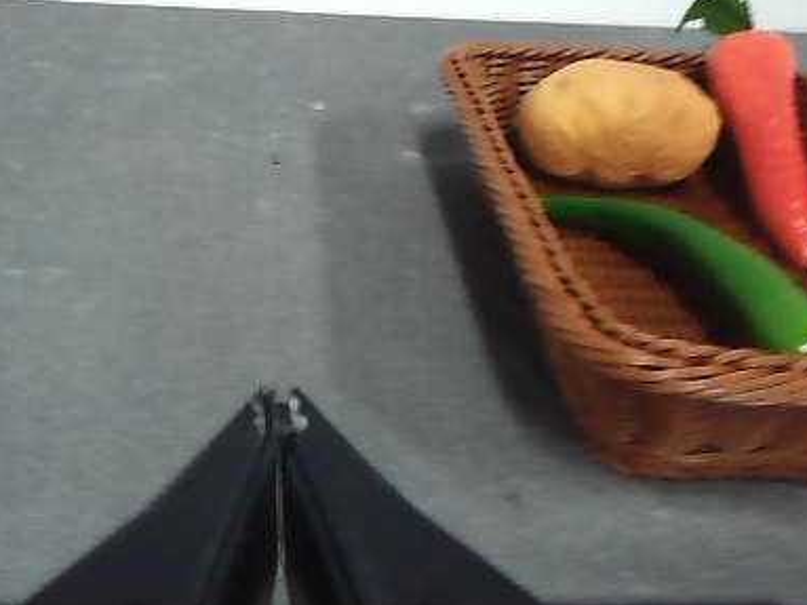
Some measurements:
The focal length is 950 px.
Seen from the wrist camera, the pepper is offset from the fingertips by 16 centimetres to the right.
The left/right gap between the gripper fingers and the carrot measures 23 centimetres to the right.
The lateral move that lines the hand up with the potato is 16 centimetres to the right.
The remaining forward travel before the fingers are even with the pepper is 23 centimetres.
